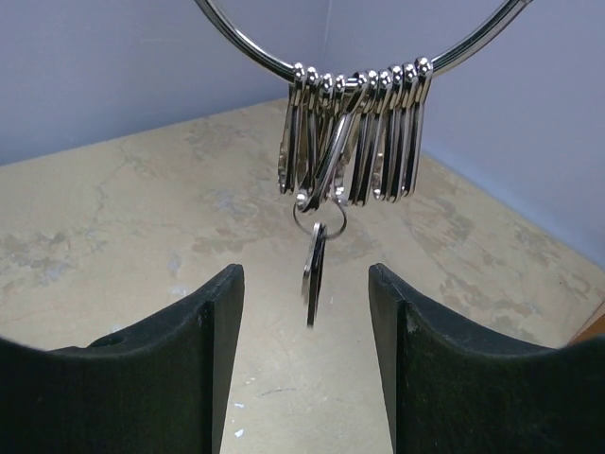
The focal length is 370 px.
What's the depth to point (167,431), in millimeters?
It's roughly 72 millimetres from the lens.

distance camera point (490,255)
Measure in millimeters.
The depth is 470 millimetres.

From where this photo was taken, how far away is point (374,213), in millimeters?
508 millimetres, roughly.

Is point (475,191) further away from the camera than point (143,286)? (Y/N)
Y.

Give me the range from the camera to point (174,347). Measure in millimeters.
Maybe 73 millimetres.

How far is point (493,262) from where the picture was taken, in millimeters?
462 millimetres or so.

